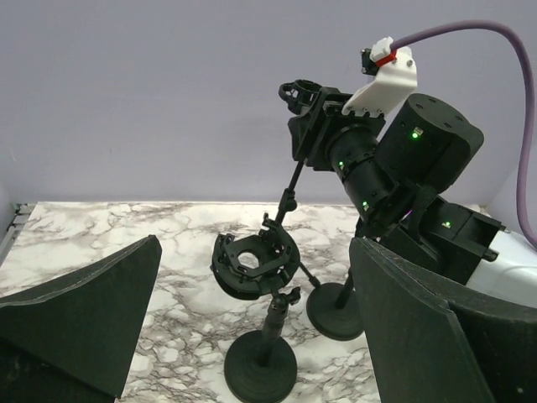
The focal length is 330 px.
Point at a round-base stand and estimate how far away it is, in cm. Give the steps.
Location: (254, 384)
Opposite edges: (224, 366), (297, 366)
Size in the image = 297 - 224 = 73 px
Actual size ≈ 10.8 cm
Depth = focal length * actual size / size in the image = 330 * 10.8 / 73 = 48.8 cm
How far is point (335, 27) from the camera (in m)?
0.558
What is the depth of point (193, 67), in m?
0.567
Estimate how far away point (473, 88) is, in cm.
67.5
